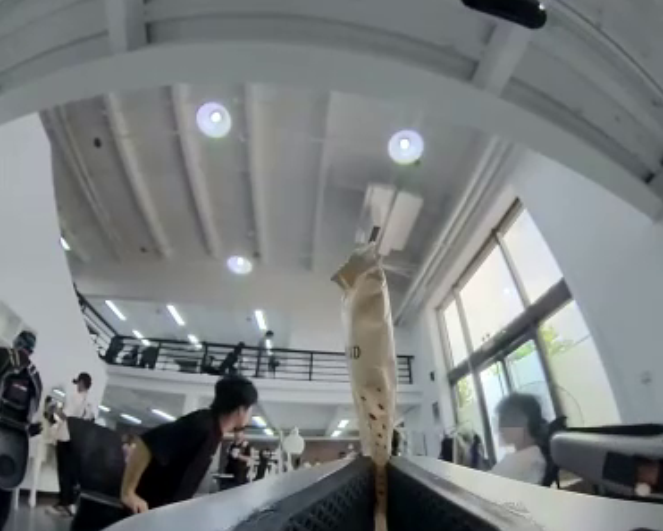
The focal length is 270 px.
What's the range from the camera to the surface at (538, 197)? 3.01 meters
The surface at (449, 396) to the surface at (183, 179), how far? 7.01 meters
Estimate the distance from the camera to the surface at (310, 190). 5.62 meters
From where the camera is, is the surface at (313, 117) the more distant one compared to the surface at (168, 208)? Return a boolean. false
For this image, determine the depth of the surface at (183, 179). 5.48 meters
How far is the surface at (449, 396) from me, looking through this camera? 4.57 meters
